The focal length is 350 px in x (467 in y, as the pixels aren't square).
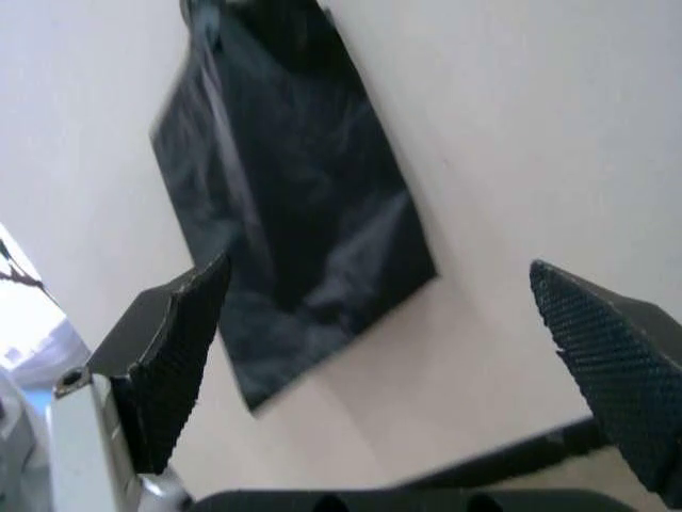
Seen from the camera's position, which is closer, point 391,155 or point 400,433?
point 391,155

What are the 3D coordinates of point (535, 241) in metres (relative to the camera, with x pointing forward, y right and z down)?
(0.484, 0.277, -0.018)

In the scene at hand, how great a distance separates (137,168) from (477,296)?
565 mm

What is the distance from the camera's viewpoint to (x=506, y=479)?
0.607 m

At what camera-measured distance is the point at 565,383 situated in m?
0.544

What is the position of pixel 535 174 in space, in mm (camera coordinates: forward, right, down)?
(457, 261, -84)

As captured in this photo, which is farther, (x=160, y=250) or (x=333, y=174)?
(x=160, y=250)

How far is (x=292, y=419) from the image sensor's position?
68.6cm

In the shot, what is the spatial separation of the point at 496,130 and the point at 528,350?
265 mm

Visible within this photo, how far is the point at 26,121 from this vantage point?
1.908ft

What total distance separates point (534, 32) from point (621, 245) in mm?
247

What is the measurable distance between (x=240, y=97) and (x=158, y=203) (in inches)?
9.37

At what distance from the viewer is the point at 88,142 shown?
571 millimetres

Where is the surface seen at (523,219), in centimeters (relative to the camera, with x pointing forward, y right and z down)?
(47.8, 25.7, -4.1)

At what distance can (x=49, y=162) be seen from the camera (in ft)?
1.962

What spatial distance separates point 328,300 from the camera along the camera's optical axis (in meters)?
0.468

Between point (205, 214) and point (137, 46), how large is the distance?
0.712 ft

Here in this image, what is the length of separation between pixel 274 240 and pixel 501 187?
0.313 meters

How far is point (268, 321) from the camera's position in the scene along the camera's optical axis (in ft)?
1.560

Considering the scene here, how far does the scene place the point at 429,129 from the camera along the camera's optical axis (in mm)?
466

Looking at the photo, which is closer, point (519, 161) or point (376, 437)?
point (519, 161)
